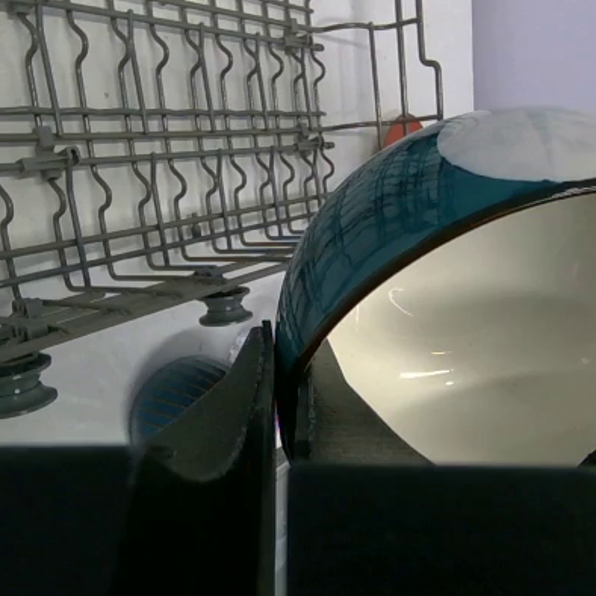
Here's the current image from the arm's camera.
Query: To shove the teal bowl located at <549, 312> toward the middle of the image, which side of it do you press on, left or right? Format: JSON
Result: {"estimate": "right"}
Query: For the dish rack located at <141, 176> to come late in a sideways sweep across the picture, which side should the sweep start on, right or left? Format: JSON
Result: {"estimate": "right"}
